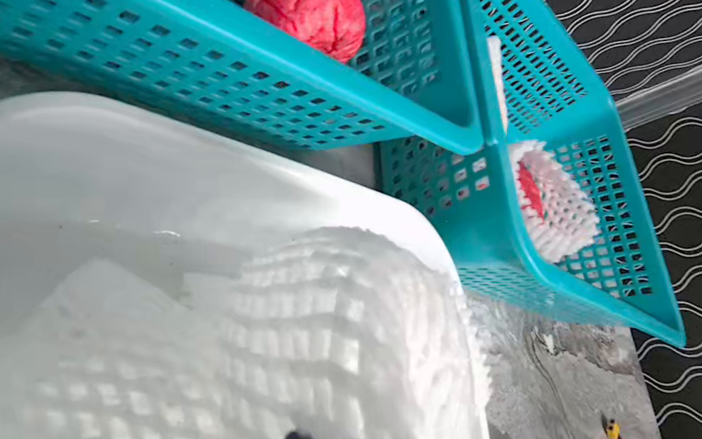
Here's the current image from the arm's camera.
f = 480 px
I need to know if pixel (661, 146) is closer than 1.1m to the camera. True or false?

true

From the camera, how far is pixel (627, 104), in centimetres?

I'd estimate 79.1cm.

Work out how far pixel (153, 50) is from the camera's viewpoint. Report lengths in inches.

Depth: 6.5in.

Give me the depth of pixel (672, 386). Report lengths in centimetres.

The camera is 72.5cm from pixel (672, 386).

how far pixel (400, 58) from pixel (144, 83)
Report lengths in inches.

roughly 5.9in

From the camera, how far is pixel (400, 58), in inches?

11.2in from the camera.

